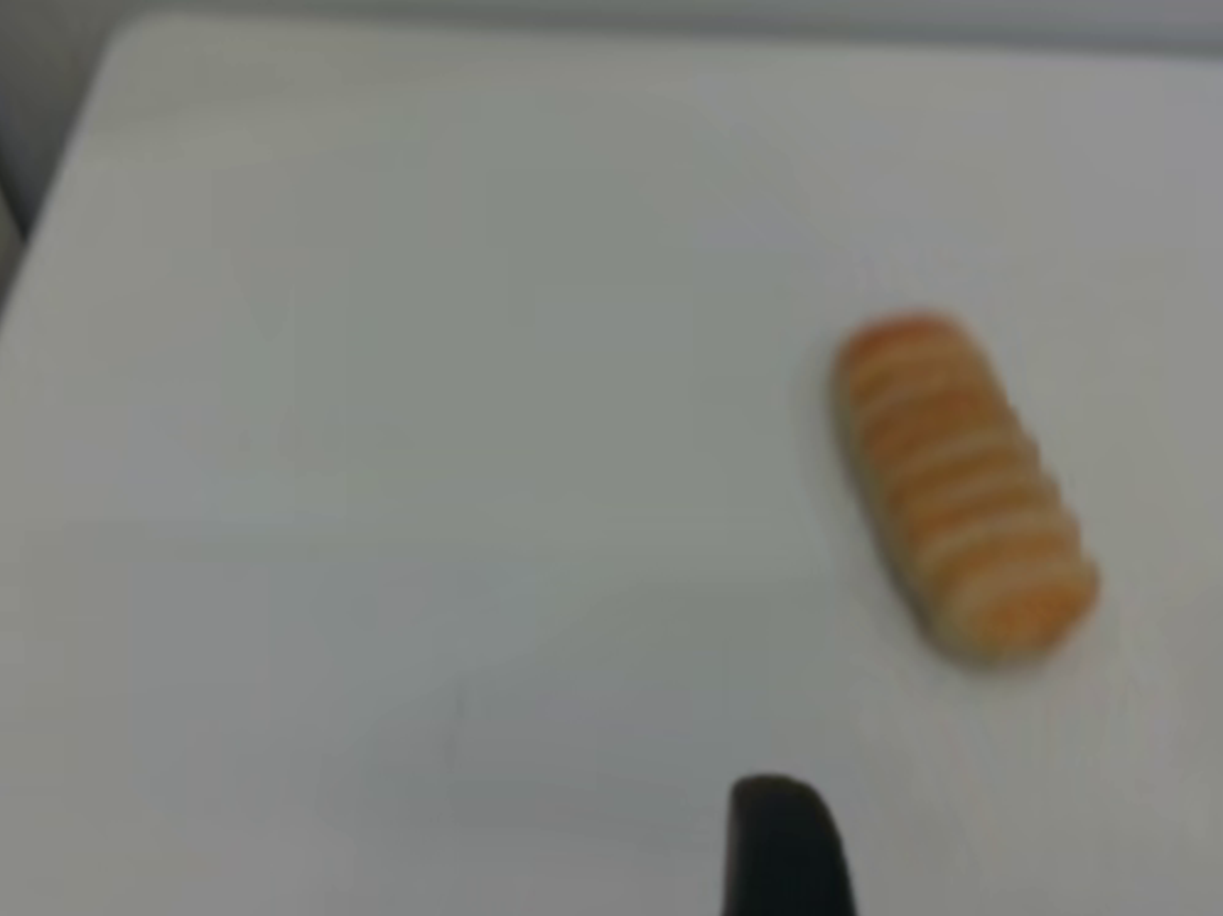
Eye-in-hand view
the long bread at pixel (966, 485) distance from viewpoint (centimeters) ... 53.3
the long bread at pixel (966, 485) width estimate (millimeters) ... 65
